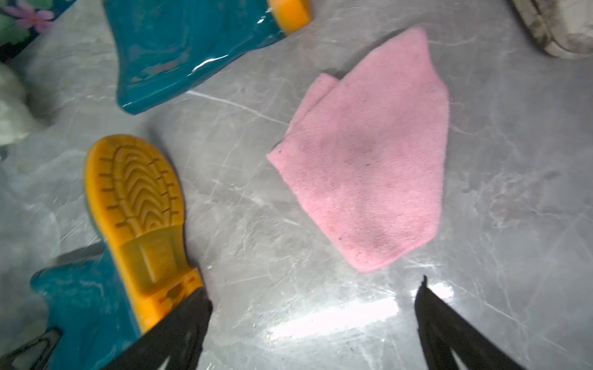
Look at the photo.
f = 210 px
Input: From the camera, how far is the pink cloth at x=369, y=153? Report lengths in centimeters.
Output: Approximately 19.5 cm.
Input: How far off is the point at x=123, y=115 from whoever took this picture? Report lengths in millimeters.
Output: Approximately 321 mm.
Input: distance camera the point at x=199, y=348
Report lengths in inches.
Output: Approximately 3.3 in.
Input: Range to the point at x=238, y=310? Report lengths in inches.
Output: Approximately 9.9 in.
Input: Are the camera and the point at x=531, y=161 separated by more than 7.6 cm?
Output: Yes.
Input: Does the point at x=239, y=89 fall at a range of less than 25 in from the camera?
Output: Yes.
